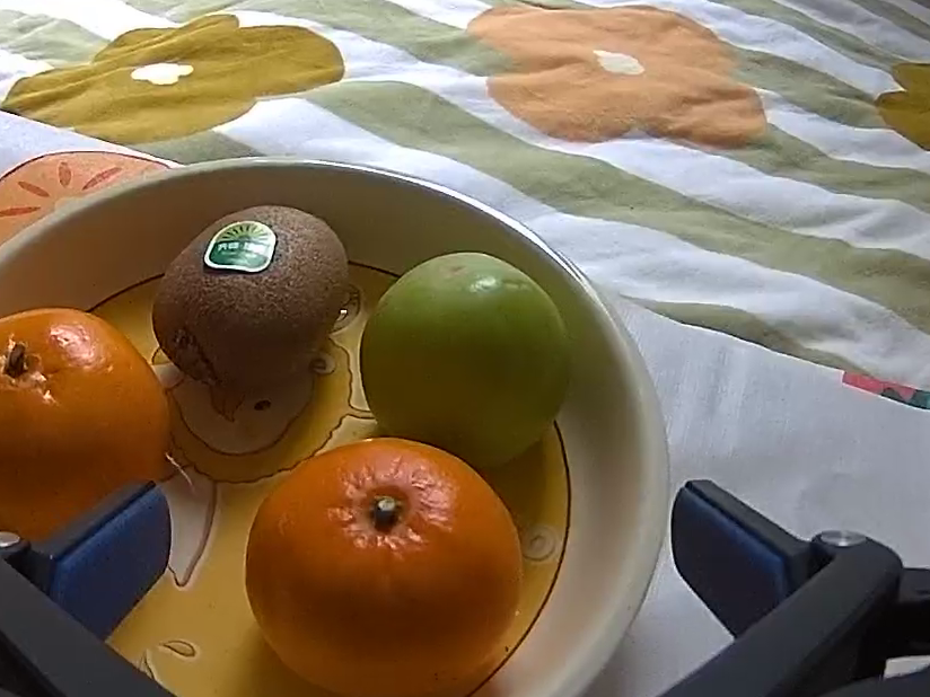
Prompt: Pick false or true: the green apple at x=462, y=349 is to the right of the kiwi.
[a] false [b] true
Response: b

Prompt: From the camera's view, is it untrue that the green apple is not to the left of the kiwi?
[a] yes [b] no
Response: b

